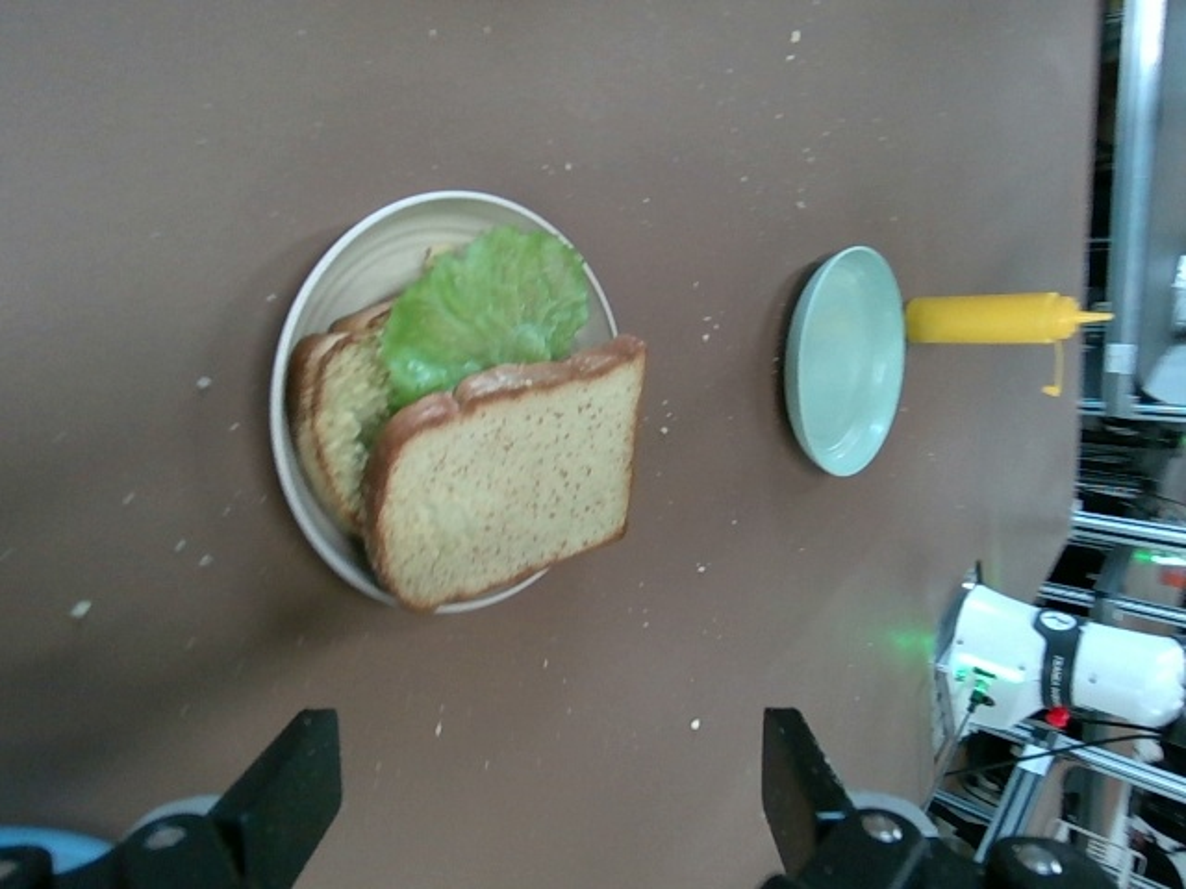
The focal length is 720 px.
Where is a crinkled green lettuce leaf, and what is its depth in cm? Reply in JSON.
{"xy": [504, 300], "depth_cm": 31.7}
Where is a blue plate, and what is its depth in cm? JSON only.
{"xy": [845, 343], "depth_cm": 64.5}
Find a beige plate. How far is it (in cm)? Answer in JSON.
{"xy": [377, 258], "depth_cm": 31.6}
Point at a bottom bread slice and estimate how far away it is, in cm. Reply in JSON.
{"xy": [495, 480], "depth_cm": 31.9}
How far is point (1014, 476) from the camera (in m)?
1.126
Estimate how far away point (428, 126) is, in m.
0.336
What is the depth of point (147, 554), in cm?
27.3
